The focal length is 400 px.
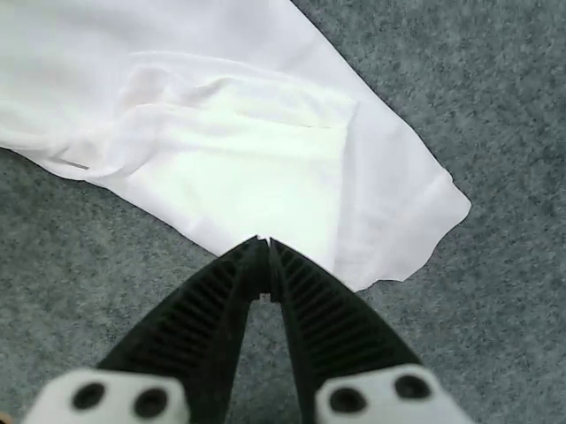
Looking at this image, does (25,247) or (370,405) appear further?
(25,247)

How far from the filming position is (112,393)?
72mm

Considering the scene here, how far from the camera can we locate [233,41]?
19.2 cm

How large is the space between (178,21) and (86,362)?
7.98 inches

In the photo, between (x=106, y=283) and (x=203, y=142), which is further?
(x=106, y=283)

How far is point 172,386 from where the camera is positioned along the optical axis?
74 mm

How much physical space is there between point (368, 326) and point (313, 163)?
12.6 centimetres

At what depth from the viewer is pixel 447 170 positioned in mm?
223

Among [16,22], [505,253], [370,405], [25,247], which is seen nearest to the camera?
[370,405]

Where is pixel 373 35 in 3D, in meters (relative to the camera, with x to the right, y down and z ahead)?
(0.046, -0.083, 0.196)

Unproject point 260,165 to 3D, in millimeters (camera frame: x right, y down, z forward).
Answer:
(-9, -21, 207)

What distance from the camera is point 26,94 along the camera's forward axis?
0.192 m

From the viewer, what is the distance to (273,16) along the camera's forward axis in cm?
18.8

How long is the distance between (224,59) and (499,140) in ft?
0.503

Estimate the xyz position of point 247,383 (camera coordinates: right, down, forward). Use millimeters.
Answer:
(-20, 115, 260)

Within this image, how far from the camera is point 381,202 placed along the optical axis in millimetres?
220

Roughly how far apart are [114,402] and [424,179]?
189mm

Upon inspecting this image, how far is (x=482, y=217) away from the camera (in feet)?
0.771

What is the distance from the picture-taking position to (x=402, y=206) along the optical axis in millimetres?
222

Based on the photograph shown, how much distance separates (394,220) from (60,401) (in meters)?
0.186

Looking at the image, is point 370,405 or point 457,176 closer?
point 370,405

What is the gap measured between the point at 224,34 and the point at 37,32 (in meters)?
0.085

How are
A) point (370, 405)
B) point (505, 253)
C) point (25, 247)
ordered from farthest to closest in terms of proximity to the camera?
point (505, 253)
point (25, 247)
point (370, 405)
